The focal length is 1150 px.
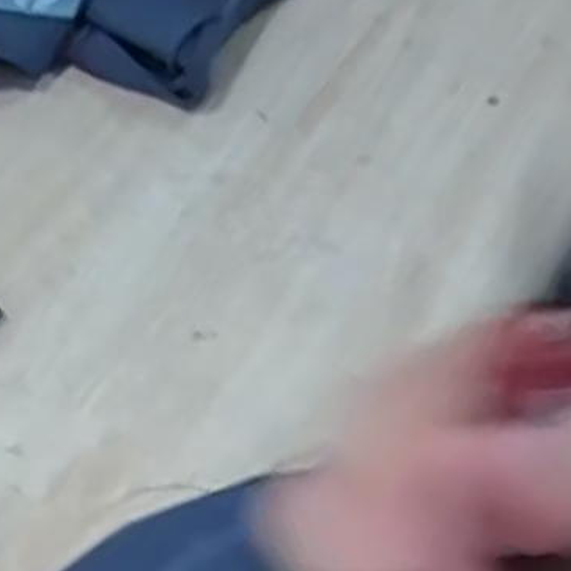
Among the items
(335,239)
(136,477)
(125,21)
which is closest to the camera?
(136,477)

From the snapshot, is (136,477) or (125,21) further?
(125,21)

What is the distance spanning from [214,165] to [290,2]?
0.428ft

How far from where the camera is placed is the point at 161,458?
549mm

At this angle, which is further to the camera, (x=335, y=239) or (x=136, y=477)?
(x=335, y=239)

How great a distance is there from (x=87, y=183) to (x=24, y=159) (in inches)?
1.63

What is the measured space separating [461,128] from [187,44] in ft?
0.547

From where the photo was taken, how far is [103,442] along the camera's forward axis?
1.813 ft

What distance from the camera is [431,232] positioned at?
0.634 meters

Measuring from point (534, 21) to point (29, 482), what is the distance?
436 mm

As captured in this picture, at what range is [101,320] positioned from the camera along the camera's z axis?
23.51 inches

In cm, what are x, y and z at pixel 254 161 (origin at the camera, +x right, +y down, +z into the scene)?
(-1.8, -7.2, 66.6)

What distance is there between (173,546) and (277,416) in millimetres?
111

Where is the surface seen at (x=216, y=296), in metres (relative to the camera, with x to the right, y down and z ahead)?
(-0.037, 0.006, 0.606)

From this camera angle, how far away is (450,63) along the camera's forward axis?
0.718 m

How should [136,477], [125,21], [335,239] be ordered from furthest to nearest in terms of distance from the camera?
1. [125,21]
2. [335,239]
3. [136,477]

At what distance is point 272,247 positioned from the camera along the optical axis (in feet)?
2.058

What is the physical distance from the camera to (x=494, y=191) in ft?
2.127

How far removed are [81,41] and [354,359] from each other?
0.931 feet

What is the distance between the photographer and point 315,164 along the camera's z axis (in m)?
0.663

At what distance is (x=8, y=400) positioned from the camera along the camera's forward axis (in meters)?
0.564

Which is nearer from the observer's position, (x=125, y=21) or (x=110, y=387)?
(x=110, y=387)

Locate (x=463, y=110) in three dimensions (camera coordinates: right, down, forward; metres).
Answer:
(0.104, -0.103, 0.689)
